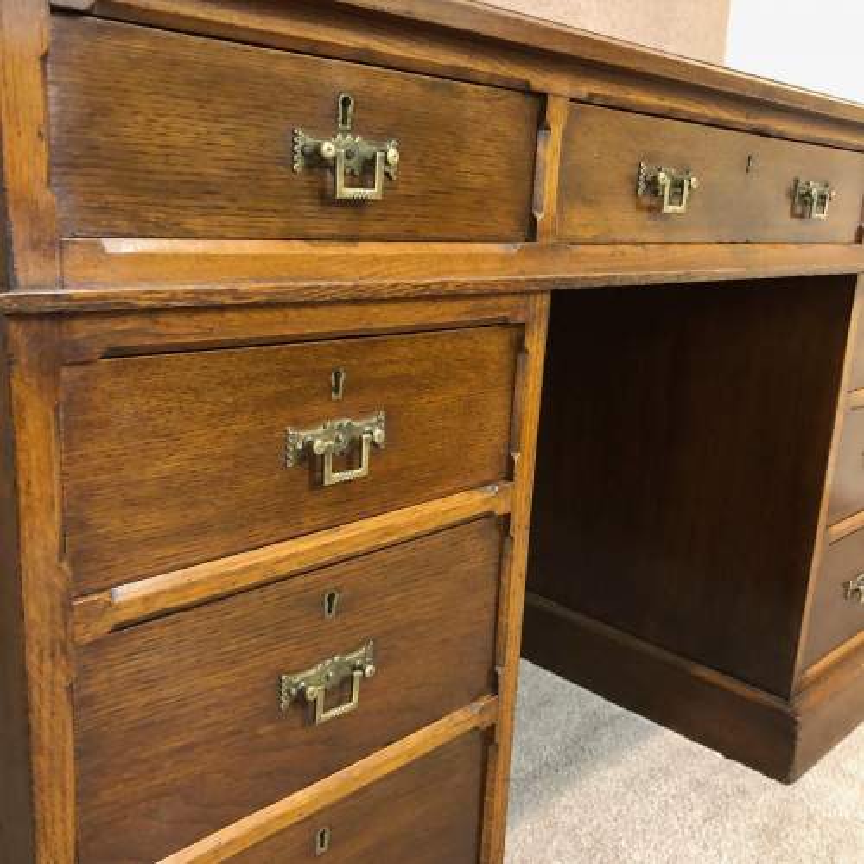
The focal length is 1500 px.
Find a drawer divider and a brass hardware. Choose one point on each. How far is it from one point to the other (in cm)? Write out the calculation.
Drawer divider: pixel (277, 562), depth ≈ 112.0 cm
Brass hardware: pixel (348, 156), depth ≈ 107.2 cm
Difference in the image plane ≈ 29.9 cm
Depth difference = 112.0 - 107.2 = 4.8 cm
Distance = √(difference in the image plane² + depth difference²) = √(29.9² + 4.8²) = 30.3 cm
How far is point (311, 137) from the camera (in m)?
1.05
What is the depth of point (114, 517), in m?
1.02
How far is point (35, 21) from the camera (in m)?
0.92
